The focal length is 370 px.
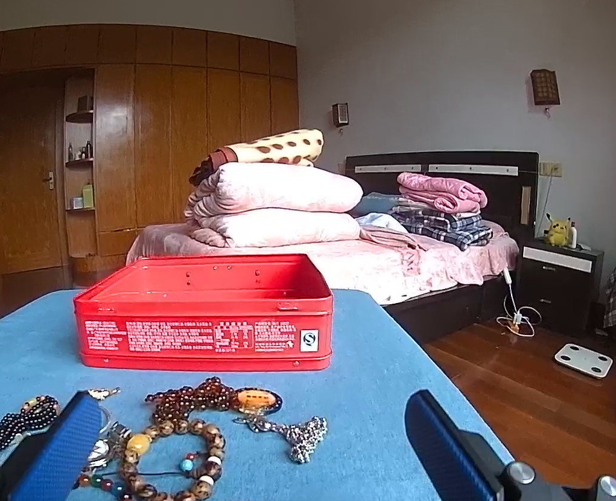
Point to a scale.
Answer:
(582, 361)

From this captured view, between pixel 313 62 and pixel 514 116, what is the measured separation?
249.3cm

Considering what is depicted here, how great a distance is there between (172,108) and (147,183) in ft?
2.692

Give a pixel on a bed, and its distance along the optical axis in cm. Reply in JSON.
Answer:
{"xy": [373, 252], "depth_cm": 142.9}

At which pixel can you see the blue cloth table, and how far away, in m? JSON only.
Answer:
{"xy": [373, 439], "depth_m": 0.223}

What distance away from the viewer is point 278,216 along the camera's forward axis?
141.2cm

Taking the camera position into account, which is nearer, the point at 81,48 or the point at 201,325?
the point at 201,325

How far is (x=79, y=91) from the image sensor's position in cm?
299.6

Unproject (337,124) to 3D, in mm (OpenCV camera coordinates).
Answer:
(332, -1306, 3706)

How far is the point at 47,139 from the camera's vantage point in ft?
10.133

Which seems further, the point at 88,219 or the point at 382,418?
the point at 88,219

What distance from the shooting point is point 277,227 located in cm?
139.7

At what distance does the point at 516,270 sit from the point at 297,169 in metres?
1.482

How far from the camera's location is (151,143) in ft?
10.892

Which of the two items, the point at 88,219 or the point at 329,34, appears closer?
the point at 88,219

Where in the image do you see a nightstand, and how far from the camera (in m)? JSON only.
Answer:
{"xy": [560, 276], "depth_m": 1.741}

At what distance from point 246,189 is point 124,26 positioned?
10.179 feet

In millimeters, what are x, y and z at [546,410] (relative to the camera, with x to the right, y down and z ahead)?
(900, 538, 1059)

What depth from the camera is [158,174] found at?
341.5 centimetres

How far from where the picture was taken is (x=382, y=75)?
3167 millimetres

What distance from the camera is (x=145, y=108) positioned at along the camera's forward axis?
127.23 inches
